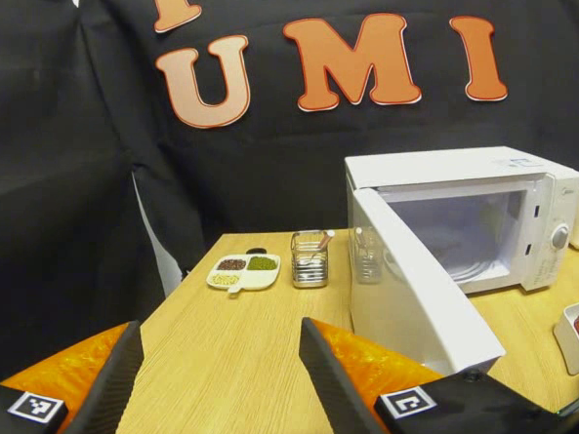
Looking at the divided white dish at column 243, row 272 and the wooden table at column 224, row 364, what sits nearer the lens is the wooden table.
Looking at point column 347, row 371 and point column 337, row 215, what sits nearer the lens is point column 347, row 371.
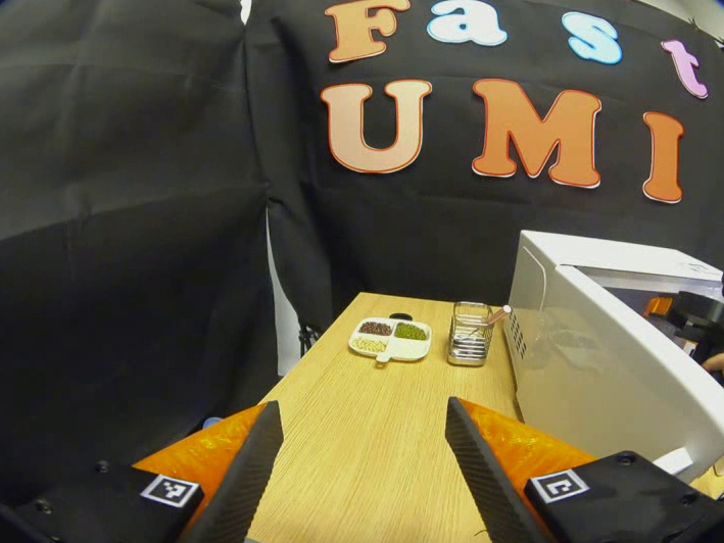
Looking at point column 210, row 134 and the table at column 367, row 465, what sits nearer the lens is the table at column 367, row 465.
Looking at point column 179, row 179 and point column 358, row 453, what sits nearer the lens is point column 358, row 453.
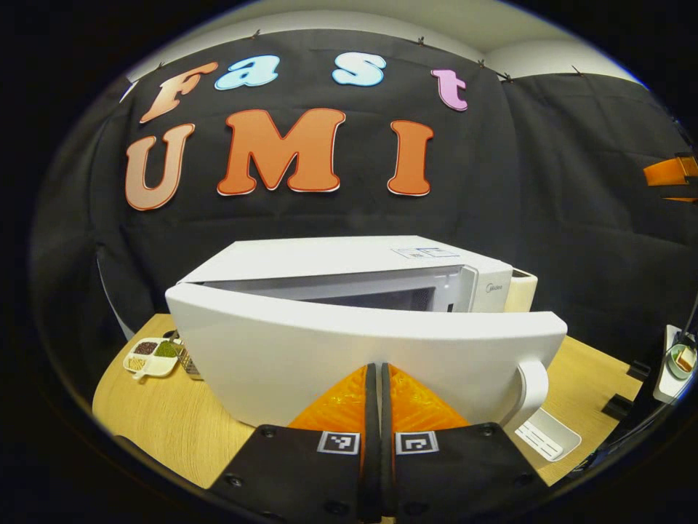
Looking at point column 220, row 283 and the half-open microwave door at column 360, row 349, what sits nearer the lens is the half-open microwave door at column 360, row 349.
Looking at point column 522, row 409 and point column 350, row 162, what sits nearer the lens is point column 522, row 409.
